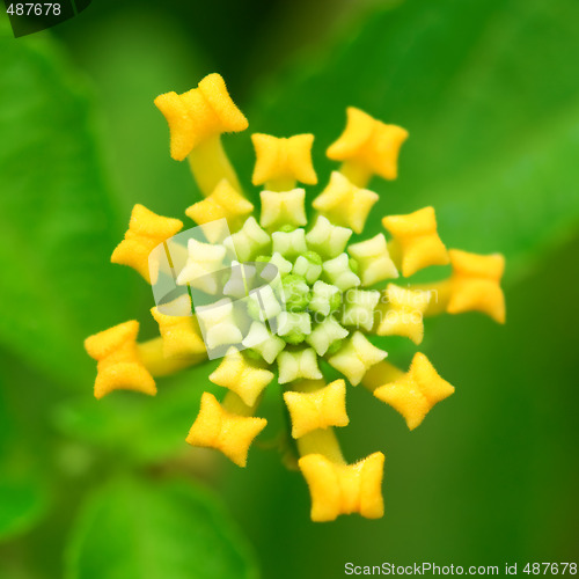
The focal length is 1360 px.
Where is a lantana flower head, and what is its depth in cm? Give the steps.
Position in the image: (291, 293)
Opposite edges: (183, 95), (381, 515)
Apparent size = sqrt((381 - 183)^2 + (515 - 95)^2) = 464 px
True size ≈ 2.5 cm
Depth = focal length * true size / apparent size = 1360 * 2.5 / 464 = 7.3 cm
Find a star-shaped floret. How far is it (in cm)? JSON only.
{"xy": [199, 115], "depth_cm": 7.5}
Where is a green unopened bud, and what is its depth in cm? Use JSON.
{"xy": [325, 335], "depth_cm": 7.3}
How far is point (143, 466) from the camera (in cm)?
8.9
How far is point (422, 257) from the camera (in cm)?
7.5
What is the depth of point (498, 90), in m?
0.09
